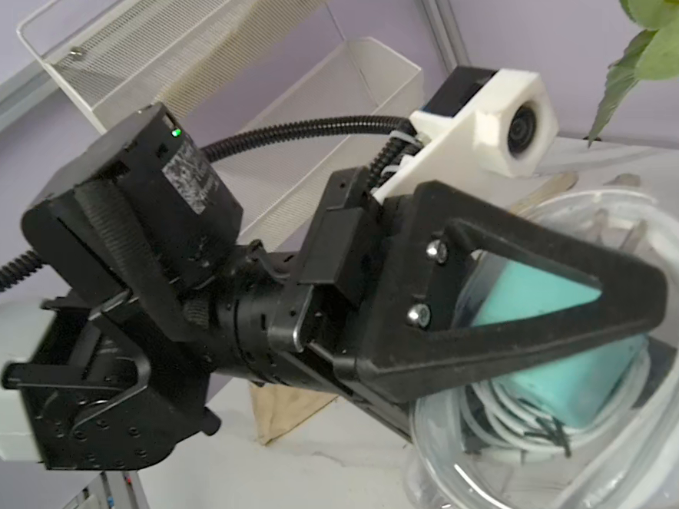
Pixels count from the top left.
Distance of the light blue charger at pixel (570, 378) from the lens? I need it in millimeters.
138 millimeters
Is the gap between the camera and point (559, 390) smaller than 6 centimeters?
nope
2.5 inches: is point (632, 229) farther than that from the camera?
yep
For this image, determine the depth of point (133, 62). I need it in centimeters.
60.4 centimeters
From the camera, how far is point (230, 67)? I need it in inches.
21.7 inches
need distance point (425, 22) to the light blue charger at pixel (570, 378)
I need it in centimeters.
76.5 centimeters
